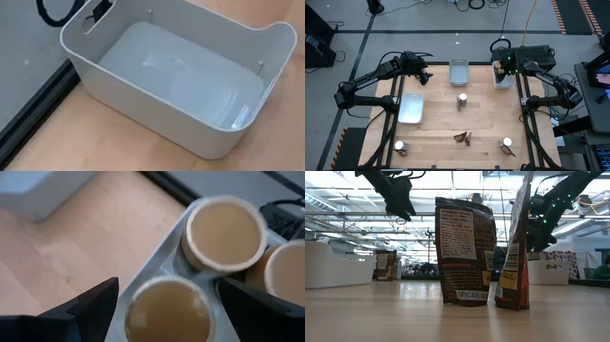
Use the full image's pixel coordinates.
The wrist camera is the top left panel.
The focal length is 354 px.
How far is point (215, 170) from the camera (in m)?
0.350
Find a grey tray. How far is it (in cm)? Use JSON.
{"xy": [241, 41], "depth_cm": 37.8}
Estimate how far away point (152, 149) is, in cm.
36.0
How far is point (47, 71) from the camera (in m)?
1.418
